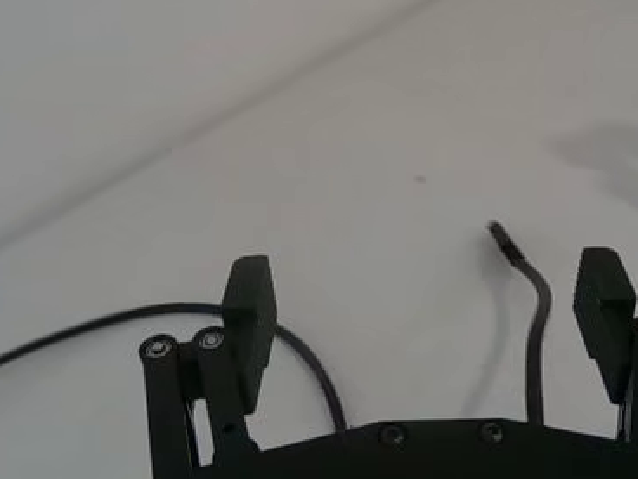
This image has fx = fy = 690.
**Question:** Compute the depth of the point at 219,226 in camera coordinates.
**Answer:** ~46.3cm.

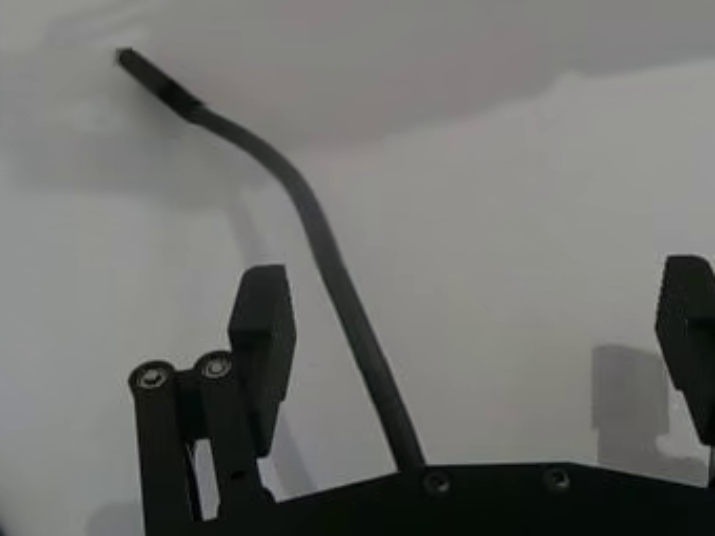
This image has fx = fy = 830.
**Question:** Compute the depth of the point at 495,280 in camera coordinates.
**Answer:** ~23.4cm.

